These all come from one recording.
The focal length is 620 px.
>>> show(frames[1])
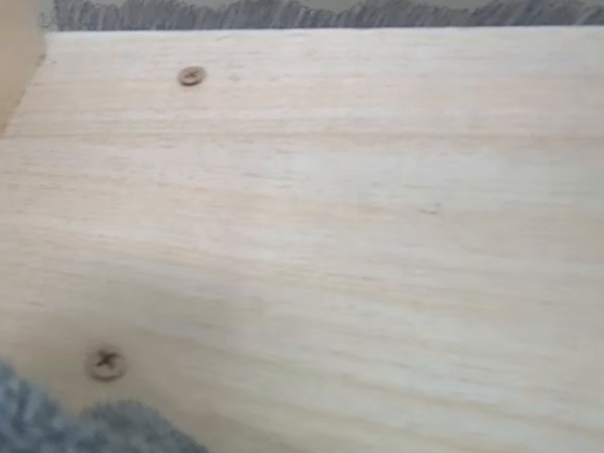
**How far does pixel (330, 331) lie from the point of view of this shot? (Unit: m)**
approximately 0.140 m

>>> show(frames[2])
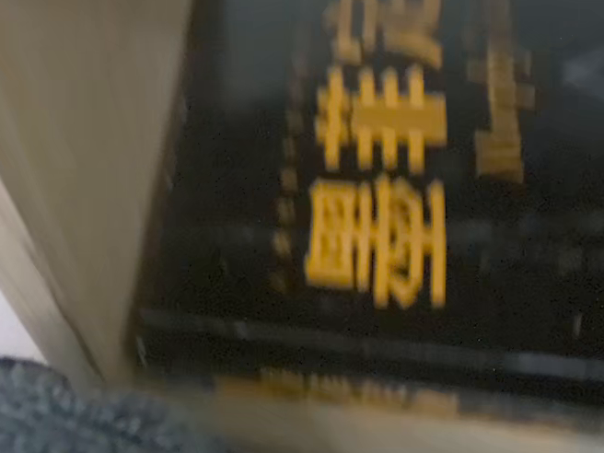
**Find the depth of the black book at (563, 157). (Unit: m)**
approximately 0.144 m

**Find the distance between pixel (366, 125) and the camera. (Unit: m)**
approximately 0.145 m

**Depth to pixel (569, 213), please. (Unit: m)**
approximately 0.138 m

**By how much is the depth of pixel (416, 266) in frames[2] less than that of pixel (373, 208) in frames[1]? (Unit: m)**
0.036 m

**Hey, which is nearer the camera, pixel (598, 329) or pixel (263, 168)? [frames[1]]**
pixel (598, 329)

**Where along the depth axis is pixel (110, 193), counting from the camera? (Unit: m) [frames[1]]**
approximately 0.164 m

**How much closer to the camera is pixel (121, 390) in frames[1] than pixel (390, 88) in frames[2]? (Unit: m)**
0.026 m

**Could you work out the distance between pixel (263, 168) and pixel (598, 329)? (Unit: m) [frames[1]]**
approximately 0.079 m

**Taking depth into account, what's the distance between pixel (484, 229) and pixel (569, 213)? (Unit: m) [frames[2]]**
approximately 0.015 m

